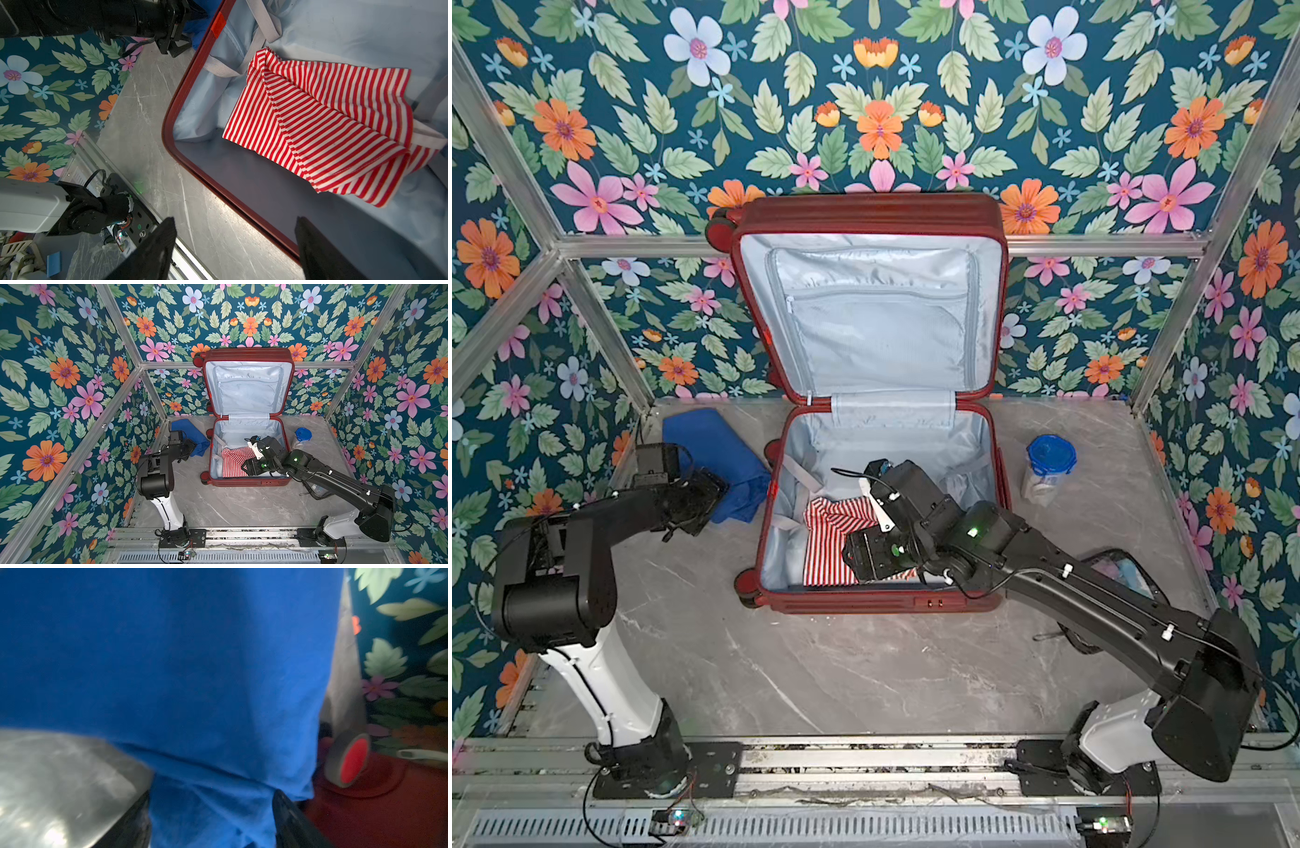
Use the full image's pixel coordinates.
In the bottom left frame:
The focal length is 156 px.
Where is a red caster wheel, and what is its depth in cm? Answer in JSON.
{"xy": [351, 759], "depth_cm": 15.1}
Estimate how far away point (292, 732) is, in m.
0.117
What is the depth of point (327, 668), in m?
0.128
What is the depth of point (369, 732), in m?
0.382
